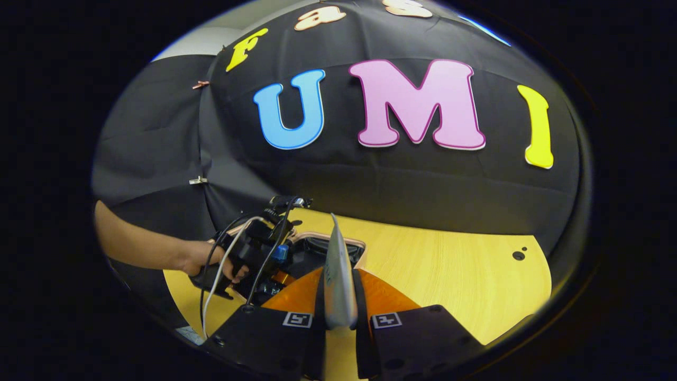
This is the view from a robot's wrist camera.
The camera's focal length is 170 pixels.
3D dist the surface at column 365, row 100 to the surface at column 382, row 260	526 millimetres
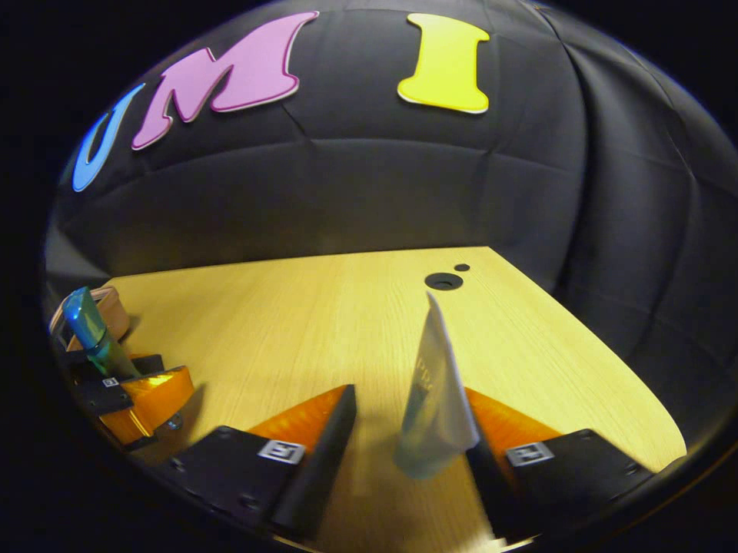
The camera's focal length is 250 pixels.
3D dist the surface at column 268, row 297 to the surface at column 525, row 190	516 millimetres
